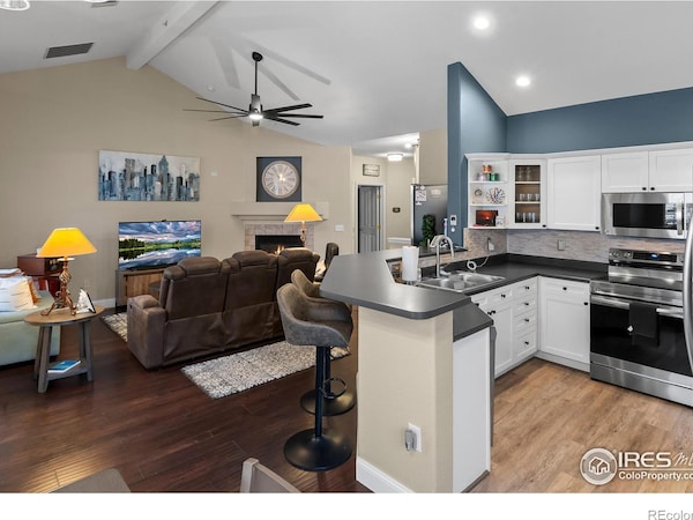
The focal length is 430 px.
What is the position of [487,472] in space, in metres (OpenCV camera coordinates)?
(0.80, 1.19, 2.39)

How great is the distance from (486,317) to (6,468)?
9.47ft

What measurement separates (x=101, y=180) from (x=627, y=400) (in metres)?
7.13

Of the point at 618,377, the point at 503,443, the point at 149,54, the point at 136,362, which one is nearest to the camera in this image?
the point at 503,443

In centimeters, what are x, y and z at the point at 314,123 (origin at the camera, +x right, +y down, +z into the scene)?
(-55, -237, 740)

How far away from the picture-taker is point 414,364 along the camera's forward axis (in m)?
2.01

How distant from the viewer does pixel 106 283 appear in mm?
6673

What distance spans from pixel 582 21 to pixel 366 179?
6741mm

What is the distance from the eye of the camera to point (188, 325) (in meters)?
4.08

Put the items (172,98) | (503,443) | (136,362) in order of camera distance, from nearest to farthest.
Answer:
(503,443) < (136,362) < (172,98)

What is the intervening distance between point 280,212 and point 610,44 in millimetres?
5876

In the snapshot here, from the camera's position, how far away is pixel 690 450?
261 cm

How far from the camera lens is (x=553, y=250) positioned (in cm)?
464

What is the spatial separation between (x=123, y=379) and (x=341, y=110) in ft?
15.8

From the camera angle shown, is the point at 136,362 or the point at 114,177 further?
the point at 114,177

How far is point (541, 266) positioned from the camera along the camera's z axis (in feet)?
15.0

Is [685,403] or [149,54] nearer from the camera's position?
[685,403]

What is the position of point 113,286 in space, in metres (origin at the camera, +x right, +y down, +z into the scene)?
(-3.65, 0.41, 6.75)

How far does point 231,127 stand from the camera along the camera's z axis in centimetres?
793

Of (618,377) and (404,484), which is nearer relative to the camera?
(404,484)

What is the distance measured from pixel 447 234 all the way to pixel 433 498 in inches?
153

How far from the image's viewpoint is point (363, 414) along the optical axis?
2.32 meters

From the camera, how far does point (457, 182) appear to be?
447 centimetres
